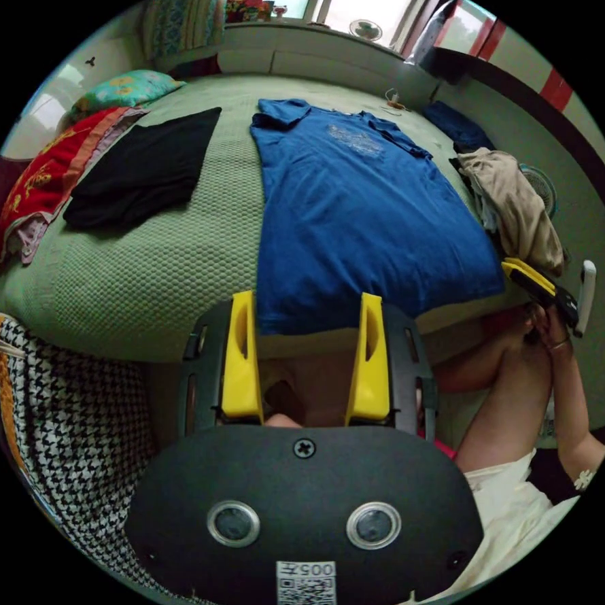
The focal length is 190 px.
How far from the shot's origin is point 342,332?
0.346 m

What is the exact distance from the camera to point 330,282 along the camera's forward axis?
299mm

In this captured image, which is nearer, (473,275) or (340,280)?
(340,280)

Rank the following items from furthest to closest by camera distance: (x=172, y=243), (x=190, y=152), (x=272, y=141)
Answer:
1. (x=272, y=141)
2. (x=190, y=152)
3. (x=172, y=243)

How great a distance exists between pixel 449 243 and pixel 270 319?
443mm

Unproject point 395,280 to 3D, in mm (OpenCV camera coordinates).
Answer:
(168, -41, 320)

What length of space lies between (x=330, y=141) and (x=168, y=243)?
0.503 m

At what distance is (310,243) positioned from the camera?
0.311 m

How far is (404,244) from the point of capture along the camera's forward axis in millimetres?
338

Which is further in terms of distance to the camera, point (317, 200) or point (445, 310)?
point (445, 310)

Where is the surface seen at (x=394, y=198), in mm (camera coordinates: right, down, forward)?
(217, -249, 384)

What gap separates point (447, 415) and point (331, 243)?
1336 millimetres

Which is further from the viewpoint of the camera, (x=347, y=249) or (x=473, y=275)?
(x=473, y=275)

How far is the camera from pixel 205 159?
0.329 metres

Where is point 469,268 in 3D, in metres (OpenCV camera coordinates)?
(0.424, -0.088, 0.370)

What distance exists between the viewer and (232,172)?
0.335 m

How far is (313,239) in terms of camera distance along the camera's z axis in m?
0.314

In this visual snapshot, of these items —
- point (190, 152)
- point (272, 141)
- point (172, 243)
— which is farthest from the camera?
point (272, 141)

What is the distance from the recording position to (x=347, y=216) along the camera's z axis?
337 millimetres

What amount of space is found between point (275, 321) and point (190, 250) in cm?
17.9

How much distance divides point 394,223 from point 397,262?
0.093m

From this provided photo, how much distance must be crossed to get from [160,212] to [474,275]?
28.78 inches

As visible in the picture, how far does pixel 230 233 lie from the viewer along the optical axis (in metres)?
0.299
